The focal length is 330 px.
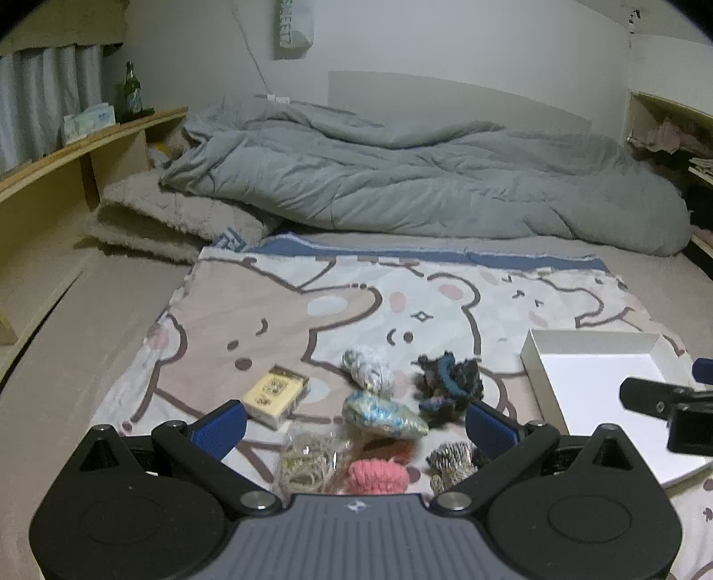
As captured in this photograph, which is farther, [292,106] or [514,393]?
[292,106]

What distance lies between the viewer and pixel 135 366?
389 millimetres

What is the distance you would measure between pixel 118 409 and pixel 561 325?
701 millimetres

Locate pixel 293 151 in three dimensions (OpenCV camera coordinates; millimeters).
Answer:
(-160, -445, 756)

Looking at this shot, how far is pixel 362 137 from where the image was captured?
0.907 meters

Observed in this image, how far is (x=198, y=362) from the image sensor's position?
432 mm

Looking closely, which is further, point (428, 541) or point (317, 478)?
point (317, 478)

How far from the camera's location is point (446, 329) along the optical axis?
499 mm

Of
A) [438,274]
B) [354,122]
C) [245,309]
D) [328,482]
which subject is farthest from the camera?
[354,122]

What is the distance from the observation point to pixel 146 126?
2.443 feet

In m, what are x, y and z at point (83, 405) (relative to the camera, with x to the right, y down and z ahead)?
(-0.401, 0.116, 0.356)

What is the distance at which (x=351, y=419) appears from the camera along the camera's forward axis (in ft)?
1.006

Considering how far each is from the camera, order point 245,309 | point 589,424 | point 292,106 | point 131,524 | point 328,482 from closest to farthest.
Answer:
point 131,524 → point 328,482 → point 589,424 → point 245,309 → point 292,106

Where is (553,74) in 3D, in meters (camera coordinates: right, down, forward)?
(0.812, -1.036, 0.888)

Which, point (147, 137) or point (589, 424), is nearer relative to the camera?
point (589, 424)

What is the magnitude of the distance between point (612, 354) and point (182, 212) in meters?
0.884

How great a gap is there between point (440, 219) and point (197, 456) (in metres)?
0.800

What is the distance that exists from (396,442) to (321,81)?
3.963 feet

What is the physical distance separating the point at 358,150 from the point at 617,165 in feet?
3.415

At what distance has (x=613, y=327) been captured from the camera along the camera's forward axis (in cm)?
49.9

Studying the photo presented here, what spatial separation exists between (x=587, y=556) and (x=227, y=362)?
456 millimetres

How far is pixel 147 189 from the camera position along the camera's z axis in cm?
59.6

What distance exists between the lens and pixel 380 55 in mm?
910
